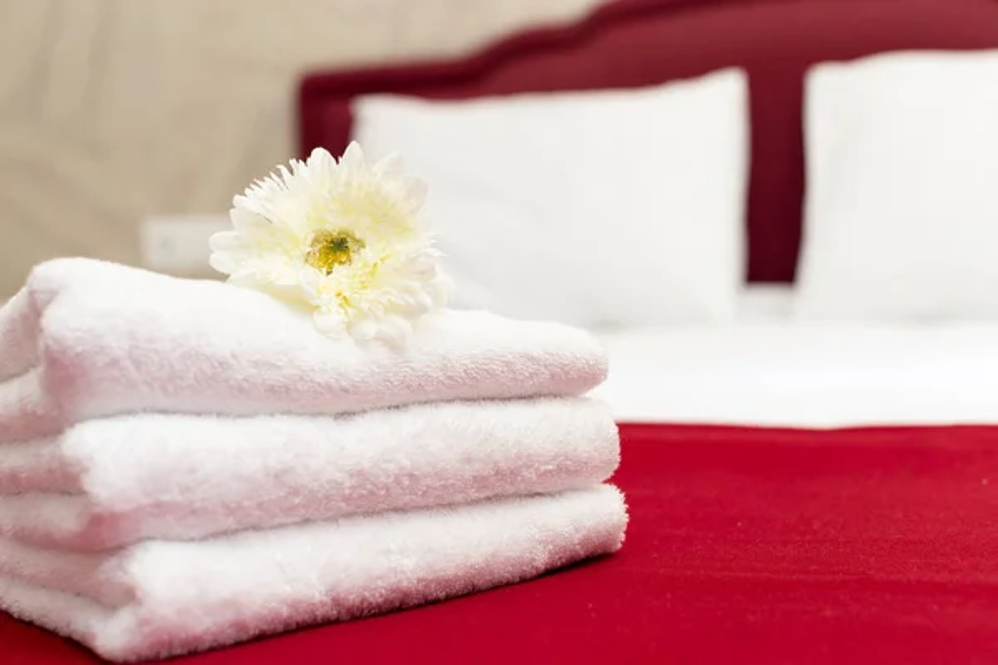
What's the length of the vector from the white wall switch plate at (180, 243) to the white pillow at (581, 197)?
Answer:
0.88 meters
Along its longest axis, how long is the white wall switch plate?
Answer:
That's around 0.17 meters.
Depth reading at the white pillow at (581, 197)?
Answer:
Around 2.79 meters.
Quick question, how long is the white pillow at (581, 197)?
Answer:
around 0.62 meters
